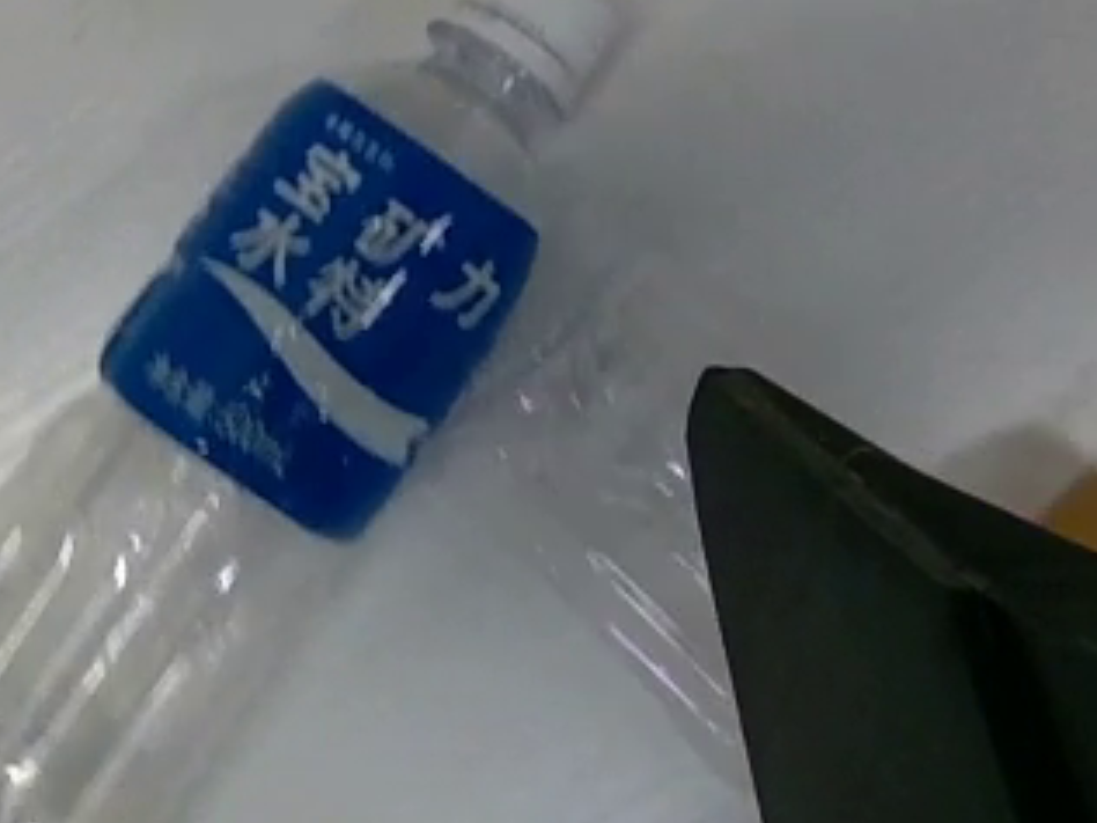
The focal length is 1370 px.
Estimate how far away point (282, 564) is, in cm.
29.6
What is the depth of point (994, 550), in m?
0.090
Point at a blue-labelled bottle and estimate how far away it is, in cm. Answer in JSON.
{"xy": [147, 574], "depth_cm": 29.6}
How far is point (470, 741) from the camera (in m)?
0.294
